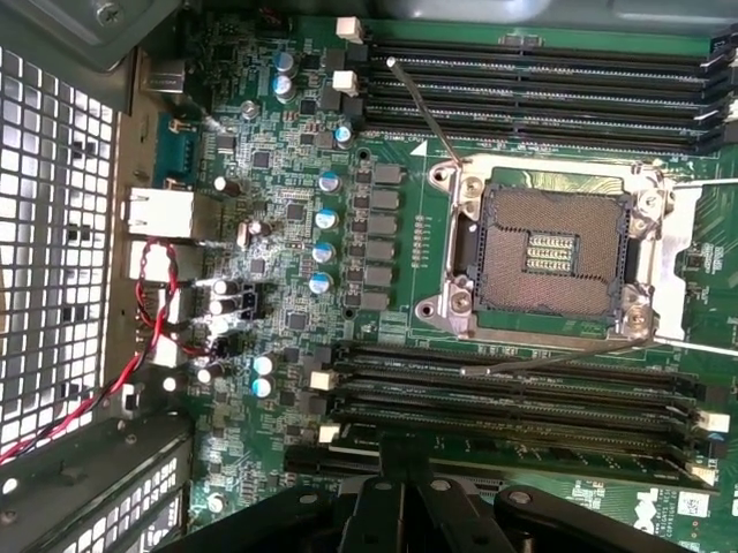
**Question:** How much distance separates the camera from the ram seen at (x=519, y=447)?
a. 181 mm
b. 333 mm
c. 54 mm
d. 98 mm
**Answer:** a.

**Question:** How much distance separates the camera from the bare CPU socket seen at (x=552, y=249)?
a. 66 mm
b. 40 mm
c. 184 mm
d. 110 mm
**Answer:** c.

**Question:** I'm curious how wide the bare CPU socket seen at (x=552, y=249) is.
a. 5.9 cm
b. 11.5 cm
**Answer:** a.

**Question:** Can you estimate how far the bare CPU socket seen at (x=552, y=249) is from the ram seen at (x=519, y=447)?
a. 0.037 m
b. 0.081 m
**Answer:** b.

